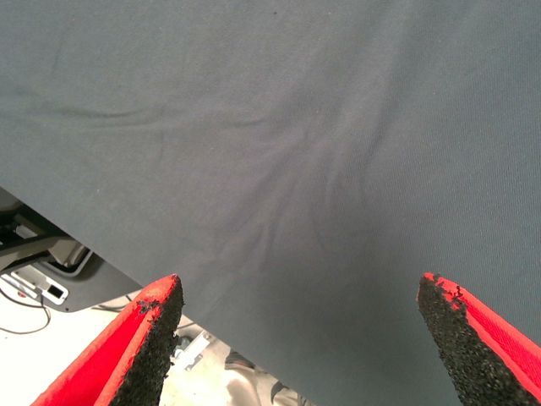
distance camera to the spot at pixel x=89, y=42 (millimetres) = 186
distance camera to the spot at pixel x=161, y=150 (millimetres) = 201
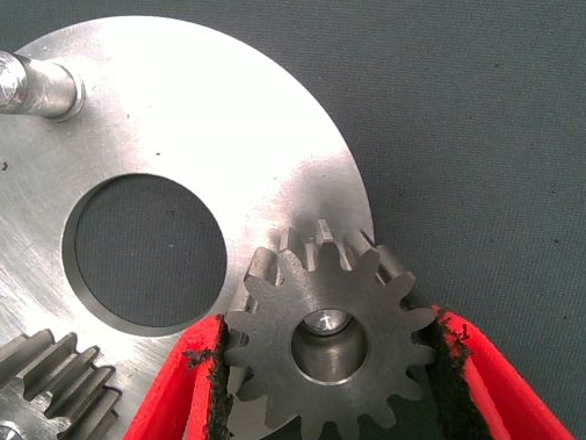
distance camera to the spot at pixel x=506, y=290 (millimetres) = 137
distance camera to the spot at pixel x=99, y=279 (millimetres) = 141
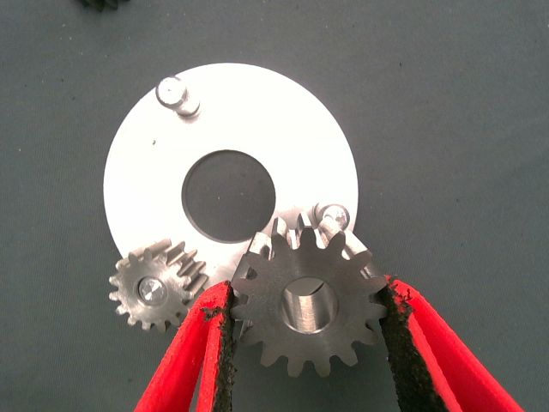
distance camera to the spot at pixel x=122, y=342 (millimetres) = 197
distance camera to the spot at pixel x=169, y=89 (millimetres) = 147
